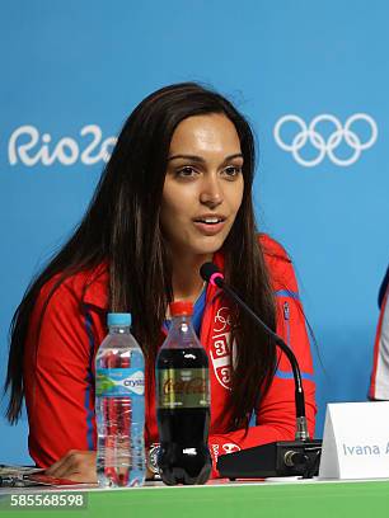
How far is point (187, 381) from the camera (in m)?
7.915
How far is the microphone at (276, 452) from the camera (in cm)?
791.2
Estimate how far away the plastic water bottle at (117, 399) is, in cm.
792.1
